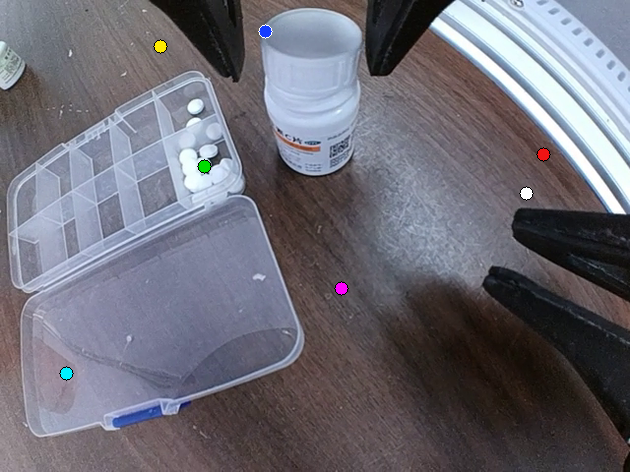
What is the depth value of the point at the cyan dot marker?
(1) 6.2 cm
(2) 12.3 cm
2
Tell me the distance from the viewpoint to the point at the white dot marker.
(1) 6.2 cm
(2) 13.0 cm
2
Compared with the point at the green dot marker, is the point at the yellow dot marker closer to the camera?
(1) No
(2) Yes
1
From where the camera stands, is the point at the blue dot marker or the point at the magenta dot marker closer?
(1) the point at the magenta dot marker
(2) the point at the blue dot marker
2
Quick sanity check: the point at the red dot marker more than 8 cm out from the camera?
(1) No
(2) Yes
2
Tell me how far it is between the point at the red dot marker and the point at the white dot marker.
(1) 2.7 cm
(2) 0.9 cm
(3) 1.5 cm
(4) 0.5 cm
1
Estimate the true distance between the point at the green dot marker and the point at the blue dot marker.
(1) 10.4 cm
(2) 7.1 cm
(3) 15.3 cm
2
